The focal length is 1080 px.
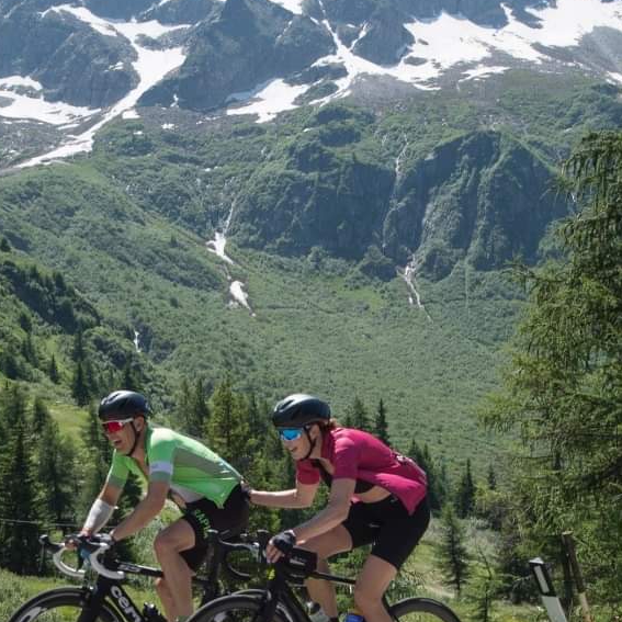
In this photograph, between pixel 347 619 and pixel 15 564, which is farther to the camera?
pixel 15 564

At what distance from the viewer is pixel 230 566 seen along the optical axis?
7805mm

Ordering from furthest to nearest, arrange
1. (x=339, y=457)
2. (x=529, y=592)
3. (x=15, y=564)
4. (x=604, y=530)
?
(x=15, y=564) → (x=529, y=592) → (x=604, y=530) → (x=339, y=457)

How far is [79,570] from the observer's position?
7117mm

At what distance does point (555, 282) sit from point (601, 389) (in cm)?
210

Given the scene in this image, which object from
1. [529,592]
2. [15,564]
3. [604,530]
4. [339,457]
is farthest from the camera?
[15,564]

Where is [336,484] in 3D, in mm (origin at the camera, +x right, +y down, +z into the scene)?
(160, 1098, 6805)

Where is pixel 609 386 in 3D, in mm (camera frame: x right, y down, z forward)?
(4790, 1223, 17390)

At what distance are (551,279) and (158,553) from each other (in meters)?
12.4

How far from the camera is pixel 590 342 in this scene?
58.4 feet

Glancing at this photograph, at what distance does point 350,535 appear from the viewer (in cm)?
716

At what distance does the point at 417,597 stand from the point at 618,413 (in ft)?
33.8

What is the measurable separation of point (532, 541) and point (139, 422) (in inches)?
836

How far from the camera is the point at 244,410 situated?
65.1 meters

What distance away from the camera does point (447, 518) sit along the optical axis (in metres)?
78.1

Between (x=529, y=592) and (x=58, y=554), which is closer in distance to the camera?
(x=58, y=554)

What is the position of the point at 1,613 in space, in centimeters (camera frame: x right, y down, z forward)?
(-1716, 1682, 5924)

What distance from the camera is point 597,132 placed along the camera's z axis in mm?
19405

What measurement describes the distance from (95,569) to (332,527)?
1.59 metres

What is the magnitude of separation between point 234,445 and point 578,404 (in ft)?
113

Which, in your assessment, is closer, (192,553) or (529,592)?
(192,553)

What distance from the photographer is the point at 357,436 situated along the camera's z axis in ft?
23.4

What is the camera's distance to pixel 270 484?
62.4m
